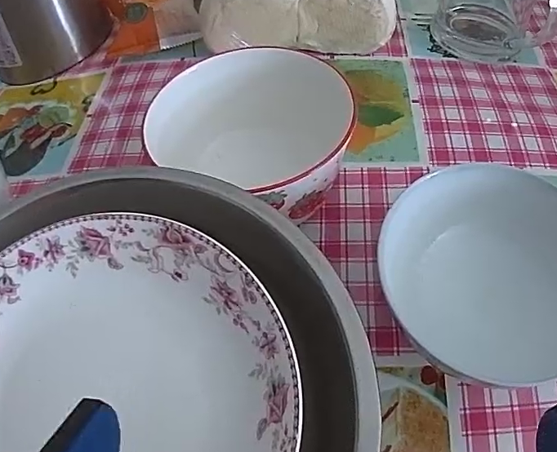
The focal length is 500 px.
### What's the depth of the point at (x=132, y=321) in this frame?
223 millimeters

### Range to the point at (x=510, y=127)?
315 millimeters

### What margin of depth does the point at (x=283, y=170) have over the point at (x=228, y=431)?
120 millimeters

